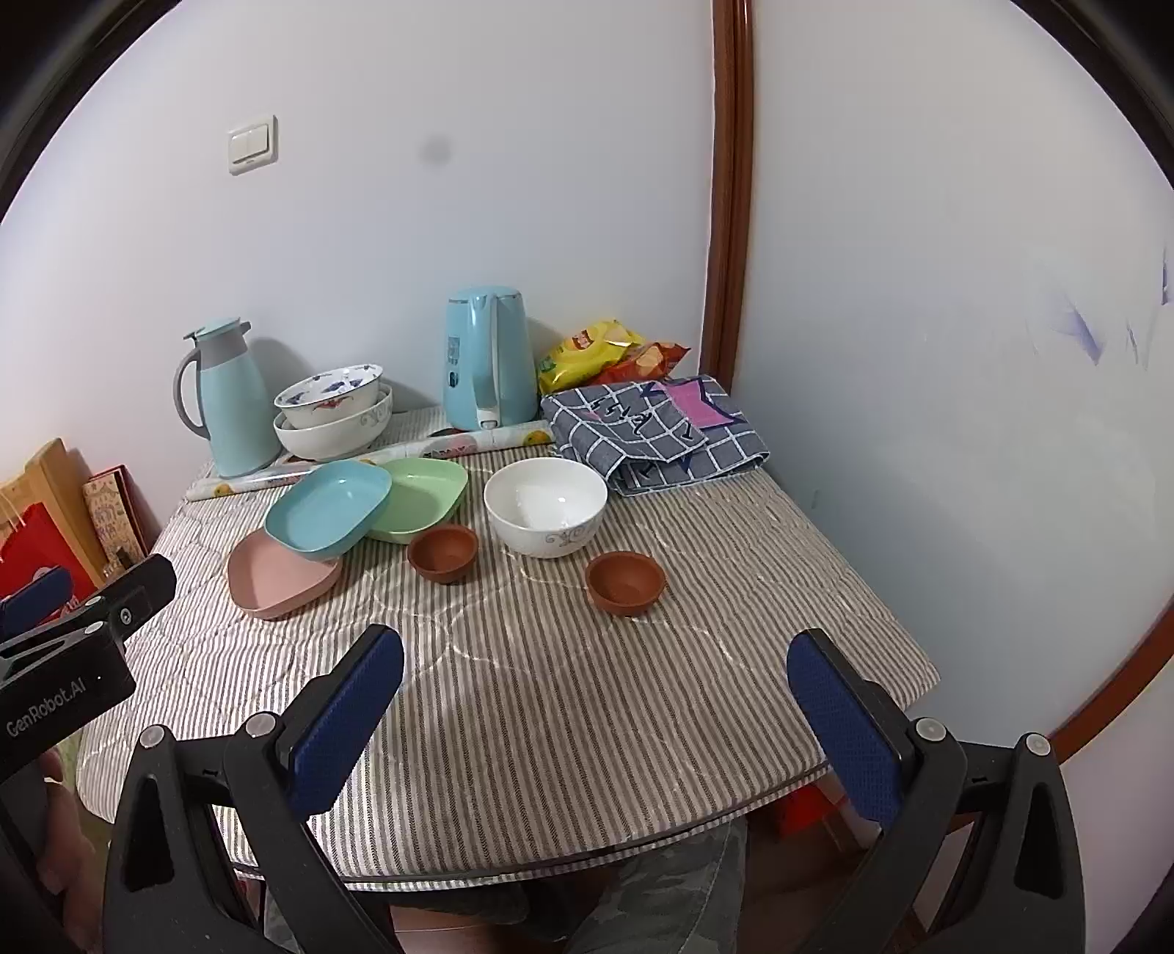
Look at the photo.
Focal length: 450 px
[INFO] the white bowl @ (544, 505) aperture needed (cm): 11.7
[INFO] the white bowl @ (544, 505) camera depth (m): 0.487
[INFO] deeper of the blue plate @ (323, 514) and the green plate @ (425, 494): green plate
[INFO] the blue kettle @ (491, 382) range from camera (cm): 55.6
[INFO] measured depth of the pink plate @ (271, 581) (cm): 39.4
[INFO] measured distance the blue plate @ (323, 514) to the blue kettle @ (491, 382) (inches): 10.4
